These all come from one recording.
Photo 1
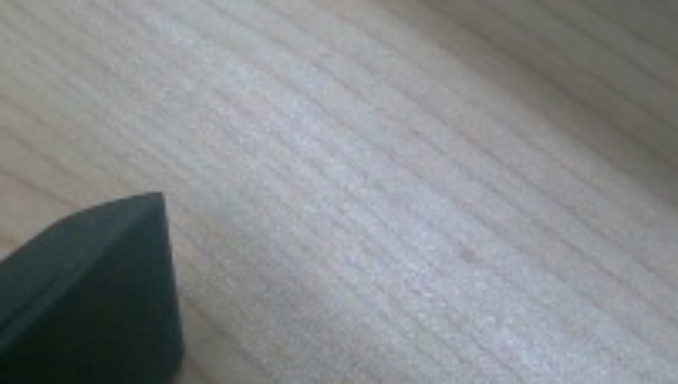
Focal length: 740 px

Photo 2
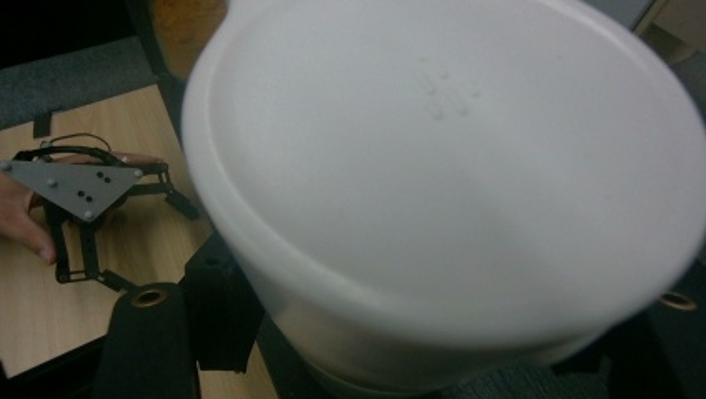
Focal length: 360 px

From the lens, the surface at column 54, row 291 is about 38.1 cm away.
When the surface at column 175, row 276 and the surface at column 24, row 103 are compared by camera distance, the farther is the surface at column 24, row 103.
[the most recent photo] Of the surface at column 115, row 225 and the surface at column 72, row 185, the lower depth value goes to the surface at column 72, row 185.
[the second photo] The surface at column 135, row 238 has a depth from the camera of 41.9 cm.
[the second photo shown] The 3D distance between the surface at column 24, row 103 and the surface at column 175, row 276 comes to 149.3 cm.
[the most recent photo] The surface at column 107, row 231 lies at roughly 42.4 cm from the camera.
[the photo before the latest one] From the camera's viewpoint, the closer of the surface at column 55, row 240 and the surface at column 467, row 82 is the surface at column 55, row 240.
